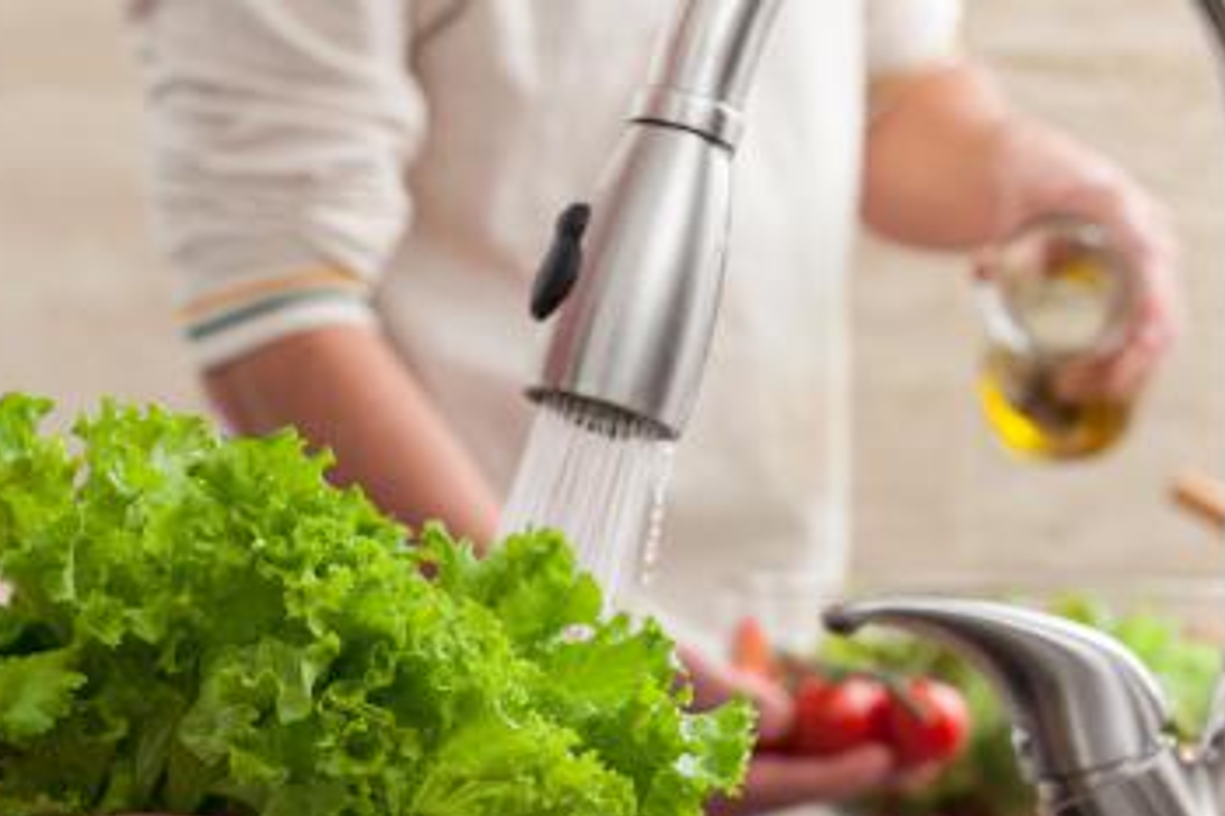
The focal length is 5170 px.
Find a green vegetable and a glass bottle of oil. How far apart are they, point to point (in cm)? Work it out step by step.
Green vegetable: at (267, 691), depth ≈ 145.7 cm
Glass bottle of oil: at (1051, 337), depth ≈ 274.3 cm
Offset across the image ≈ 37.2 cm
Depth offset = 274.3 - 145.7 = 128.6 cm
Total distance = sqrt(offset across the image^2 + depth offset^2) = sqrt(37.2^2 + 128.6^2) = 133.9 cm
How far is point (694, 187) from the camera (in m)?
1.621
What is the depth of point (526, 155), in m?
2.658
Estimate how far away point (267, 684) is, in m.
1.457
